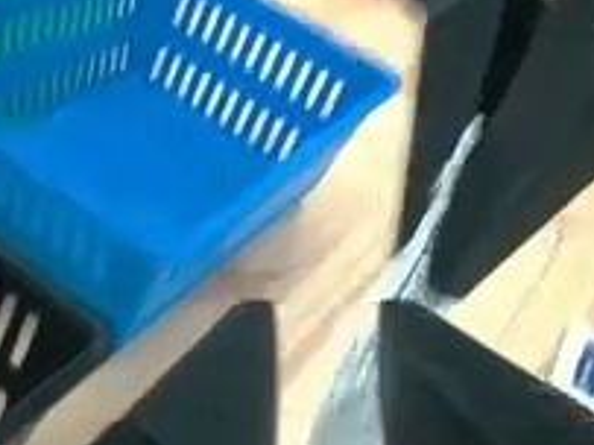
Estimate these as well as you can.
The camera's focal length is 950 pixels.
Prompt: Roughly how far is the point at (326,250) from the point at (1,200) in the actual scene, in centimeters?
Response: 13.3 centimeters

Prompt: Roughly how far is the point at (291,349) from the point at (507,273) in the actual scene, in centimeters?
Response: 11.4 centimeters

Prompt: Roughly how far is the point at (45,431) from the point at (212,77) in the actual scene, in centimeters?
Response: 17.0 centimeters

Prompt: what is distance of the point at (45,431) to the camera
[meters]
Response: 0.244 meters

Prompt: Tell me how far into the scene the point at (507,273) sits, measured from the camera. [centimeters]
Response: 37.5 centimeters

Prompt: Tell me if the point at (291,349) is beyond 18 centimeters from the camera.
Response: Yes

